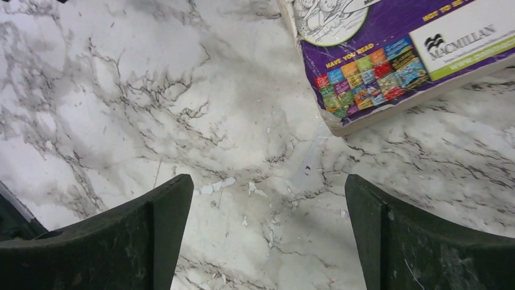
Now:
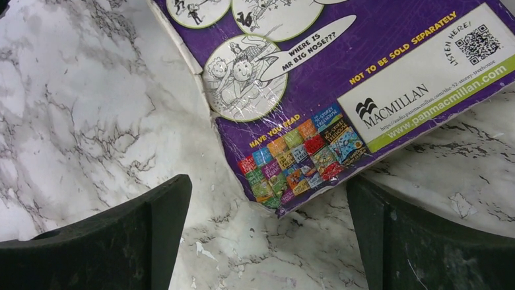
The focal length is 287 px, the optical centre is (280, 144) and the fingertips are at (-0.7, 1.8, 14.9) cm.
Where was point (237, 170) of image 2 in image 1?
[313, 84]
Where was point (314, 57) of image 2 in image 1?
out of view
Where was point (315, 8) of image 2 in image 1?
out of view
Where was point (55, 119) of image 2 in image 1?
[99, 71]
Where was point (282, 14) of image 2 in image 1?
out of view
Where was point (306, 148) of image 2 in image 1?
[374, 72]
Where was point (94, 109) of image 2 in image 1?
[142, 61]
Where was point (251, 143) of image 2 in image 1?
[327, 64]
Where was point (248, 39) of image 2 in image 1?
out of view
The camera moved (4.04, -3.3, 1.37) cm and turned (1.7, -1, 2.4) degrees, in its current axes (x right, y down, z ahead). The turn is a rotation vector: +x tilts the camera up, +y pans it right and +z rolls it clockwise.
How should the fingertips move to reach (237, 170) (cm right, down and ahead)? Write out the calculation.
In image 1: (313, 84)
Lens distortion: small
With the camera's turn undone = (313, 84) rotated by (-1.7, 1, -2.4) degrees = (316, 91)
Shift in x = 316 - 237 = 79 px
Pixels from centre = 316 - 280 = 36 px
Depth = (focal length * move right - pixels from centre * move ahead) / shift = (287 * 4.04 - 36 * 1.37) / 79 = (1159.48 - 49.32) / 79 = 1110.16 / 79 = 14.1 cm
Right of the camera = (x - centre x) * depth / focal length = (237 - 280) * 14.1 / 287 = -2.1 cm
Down from the camera = (y - centre y) * depth / focal length = (170 - 144) * 14.1 / 287 = 1.3 cm
From the fingertips = (right, down, depth) - fingertips = (-2.1, 1.3, 14.1) - (-0.7, 1.8, 14.9) = (-1.4, -0.5, -0.8) cm
If I closed now, would that point be between the fingertips? yes
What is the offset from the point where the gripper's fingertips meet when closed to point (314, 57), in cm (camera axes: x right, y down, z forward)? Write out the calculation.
In image 1: out of view, so can't triangulate
Estimated depth ≈ 13.1 cm
Right of the camera = (x - centre x) * depth / focal length = (314 - 280) * 13.1 / 287 = 1.6 cm
Down from the camera = (y - centre y) * depth / focal length = (57 - 144) * 13.1 / 287 = -4.0 cm
From the fingertips = (right, down, depth) - fingertips = (1.6, -4.0, 13.1) - (-0.7, 1.8, 14.9) = (2.3, -5.8, -1.8) cm
If I closed now, would that point be between the fingertips? no
